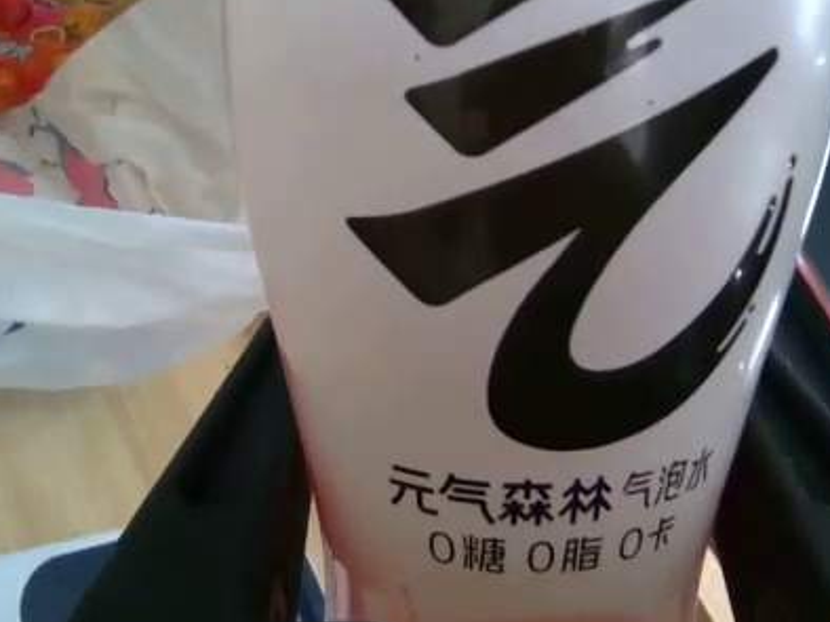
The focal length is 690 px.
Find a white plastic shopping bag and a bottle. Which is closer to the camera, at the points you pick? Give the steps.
White plastic shopping bag: at (17, 254), depth ~ 17.9 cm
Bottle: at (536, 114), depth ~ 5.6 cm
Depths: 5.6 < 17.9
Closer to the camera: bottle
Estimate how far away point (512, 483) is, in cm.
7.3
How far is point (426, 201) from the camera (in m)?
0.060
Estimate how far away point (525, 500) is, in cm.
7.4
